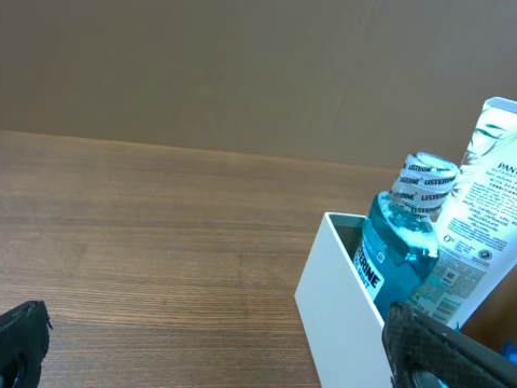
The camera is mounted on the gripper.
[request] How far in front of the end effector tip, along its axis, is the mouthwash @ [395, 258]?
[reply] 11.7cm
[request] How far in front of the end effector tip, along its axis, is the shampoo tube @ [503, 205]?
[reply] 14.7cm
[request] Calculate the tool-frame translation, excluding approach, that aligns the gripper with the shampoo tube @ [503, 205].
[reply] right by 20.3cm, down by 4.2cm
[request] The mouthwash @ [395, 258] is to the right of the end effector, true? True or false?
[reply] true
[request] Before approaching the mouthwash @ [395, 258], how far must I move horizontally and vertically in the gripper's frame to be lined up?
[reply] right by 11.7cm, down by 6.6cm
